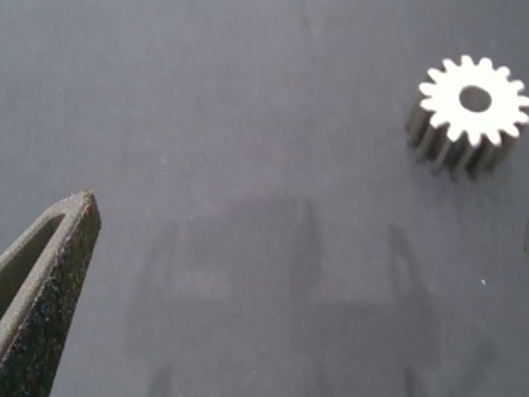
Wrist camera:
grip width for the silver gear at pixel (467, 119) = 1.9 inches
